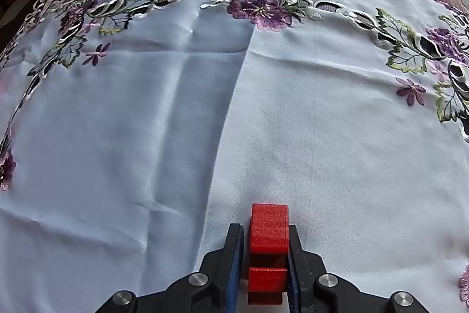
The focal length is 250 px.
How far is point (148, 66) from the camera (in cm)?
16.1
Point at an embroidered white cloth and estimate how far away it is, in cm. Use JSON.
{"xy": [198, 87], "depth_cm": 15.5}
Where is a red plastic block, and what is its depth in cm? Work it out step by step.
Pixel: (270, 219)
Opposite edges: (250, 228), (288, 229)
Span in the image = √((288 - 250)² + (229 - 228)²) = 38 px
True span ≈ 1.6 cm
Depth = focal length × true span / span in the image = 250 × 1.6 / 38 = 10.5 cm
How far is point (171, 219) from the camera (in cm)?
12.4
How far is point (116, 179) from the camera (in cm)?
13.0
